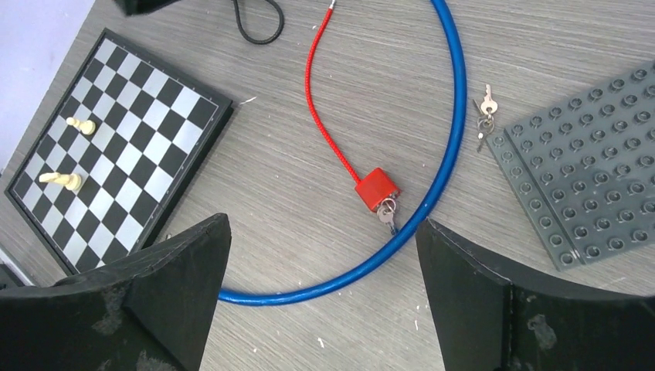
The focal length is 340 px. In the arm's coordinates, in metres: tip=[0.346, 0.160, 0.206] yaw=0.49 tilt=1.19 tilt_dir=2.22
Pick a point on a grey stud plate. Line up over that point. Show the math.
Grey stud plate: pixel (574, 154)
Spot straight below the gripper: (394, 254)
Gap right in the picture ≈ 0.154 m
Gap up in the picture ≈ 0.076 m
Picture right, in the arm's axes = (cos(yaw), sin(yaw)) = (cos(0.49), sin(0.49)) = (0.882, 0.471)
Picture up, in the arm's axes = (-sin(yaw), cos(yaw)) = (-0.471, 0.882)
Move = gap right * picture right + gap up * picture up = 0.154 * (0.882, 0.471) + 0.076 * (-0.471, 0.882) = (0.100, 0.140) m
New position = tip + move = (0.346, 0.160) + (0.100, 0.140) = (0.446, 0.300) m
Length of the move = sqrt(0.100^2 + 0.140^2) = 0.172 m
Lined up before moving (within 0.02 m)? 0.172 >= 0.02, so no
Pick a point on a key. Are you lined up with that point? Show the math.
Key: pixel (490, 106)
Spot straight below the gripper: (394, 254)
Gap right in the picture ≈ 0.098 m
Gap up in the picture ≈ 0.137 m
Picture right, in the arm's axes = (cos(yaw), sin(yaw)) = (cos(0.49), sin(0.49)) = (0.882, 0.471)
Picture up, in the arm's axes = (-sin(yaw), cos(yaw)) = (-0.471, 0.882)
Move = gap right * picture right + gap up * picture up = 0.098 * (0.882, 0.471) + 0.137 * (-0.471, 0.882) = (0.022, 0.167) m
New position = tip + move = (0.346, 0.160) + (0.022, 0.167) = (0.368, 0.327) m
Length of the move = sqrt(0.022^2 + 0.167^2) = 0.168 m
Lined up (within 0.02 m)? 0.168 >= 0.02, so no
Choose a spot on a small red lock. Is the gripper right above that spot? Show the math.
Small red lock: pixel (376, 188)
Spot straight below the gripper: (394, 254)
Gap right in the picture ≈ -0.012 m
Gap up in the picture ≈ 0.062 m
Picture right, in the arm's axes = (cos(yaw), sin(yaw)) = (cos(0.49), sin(0.49)) = (0.882, 0.471)
Picture up, in the arm's axes = (-sin(yaw), cos(yaw)) = (-0.471, 0.882)
Move = gap right * picture right + gap up * picture up = -0.012 * (0.882, 0.471) + 0.062 * (-0.471, 0.882) = (-0.040, 0.049) m
New position = tip + move = (0.346, 0.160) + (-0.040, 0.049) = (0.306, 0.209) m
Length of the move = sqrt((-0.040)^2 + 0.049^2) = 0.063 m
Lined up (within 0.02 m)? 0.063 >= 0.02, so no
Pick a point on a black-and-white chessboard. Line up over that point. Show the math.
Black-and-white chessboard: pixel (160, 116)
Spot straight below the gripper: (394, 254)
Gap right in the picture ≈ -0.302 m
Gap up in the picture ≈ 0.187 m
Picture right, in the arm's axes = (cos(yaw), sin(yaw)) = (cos(0.49), sin(0.49)) = (0.882, 0.471)
Picture up, in the arm's axes = (-sin(yaw), cos(yaw)) = (-0.471, 0.882)
Move = gap right * picture right + gap up * picture up = -0.302 * (0.882, 0.471) + 0.187 * (-0.471, 0.882) = (-0.354, 0.023) m
New position = tip + move = (0.346, 0.160) + (-0.354, 0.023) = (-0.008, 0.183) m
Length of the move = sqrt((-0.354)^2 + 0.023^2) = 0.355 m
Lined up before moving (within 0.02 m)? 0.355 >= 0.02, so no
